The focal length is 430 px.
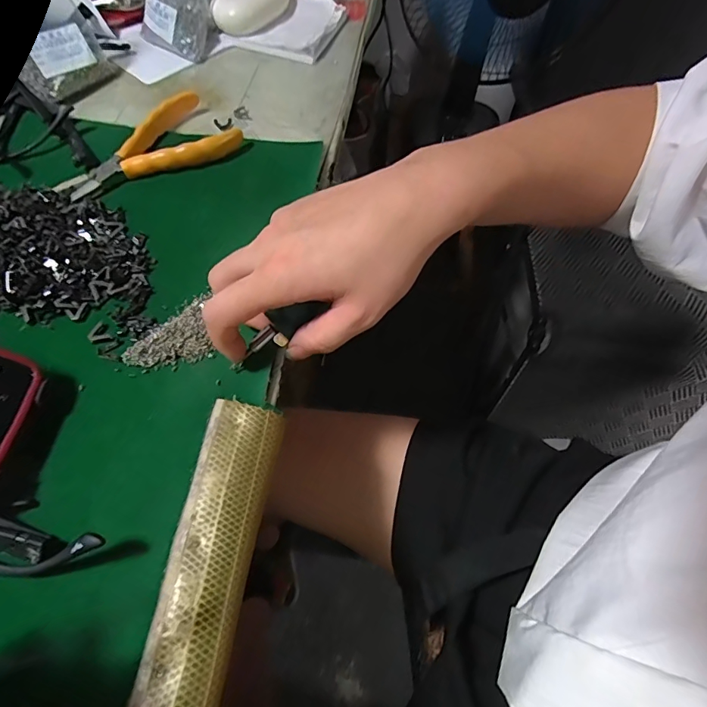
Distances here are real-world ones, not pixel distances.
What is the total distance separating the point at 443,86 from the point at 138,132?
740 mm

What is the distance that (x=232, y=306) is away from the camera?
0.721 ft

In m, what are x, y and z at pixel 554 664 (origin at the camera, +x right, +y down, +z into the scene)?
(0.094, 0.146, 0.203)

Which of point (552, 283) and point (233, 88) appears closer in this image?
point (233, 88)

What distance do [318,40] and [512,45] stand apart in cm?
48.9

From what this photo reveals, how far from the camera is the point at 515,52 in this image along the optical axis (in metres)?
0.780

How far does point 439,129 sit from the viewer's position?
3.246 ft

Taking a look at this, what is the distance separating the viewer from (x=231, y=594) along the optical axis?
21.1 centimetres

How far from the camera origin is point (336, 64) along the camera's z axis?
0.448 m

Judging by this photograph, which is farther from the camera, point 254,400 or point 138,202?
point 138,202

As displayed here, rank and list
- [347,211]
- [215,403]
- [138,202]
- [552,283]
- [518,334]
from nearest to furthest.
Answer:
[347,211] < [215,403] < [138,202] < [552,283] < [518,334]

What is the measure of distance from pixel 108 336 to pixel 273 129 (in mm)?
242

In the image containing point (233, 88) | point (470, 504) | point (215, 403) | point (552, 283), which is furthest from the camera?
point (552, 283)

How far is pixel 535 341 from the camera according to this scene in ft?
2.588

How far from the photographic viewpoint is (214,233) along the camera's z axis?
325 mm

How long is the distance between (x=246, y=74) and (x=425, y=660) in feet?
2.068

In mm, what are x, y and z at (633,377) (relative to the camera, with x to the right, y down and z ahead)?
(554, 47, 856)

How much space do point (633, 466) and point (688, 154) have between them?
0.197 metres

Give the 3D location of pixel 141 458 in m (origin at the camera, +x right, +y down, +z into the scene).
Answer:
(-0.119, 0.059, 0.242)

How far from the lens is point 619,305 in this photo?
2.553 ft

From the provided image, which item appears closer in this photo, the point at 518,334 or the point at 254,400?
the point at 254,400

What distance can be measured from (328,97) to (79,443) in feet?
1.211

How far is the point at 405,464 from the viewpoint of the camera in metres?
0.402
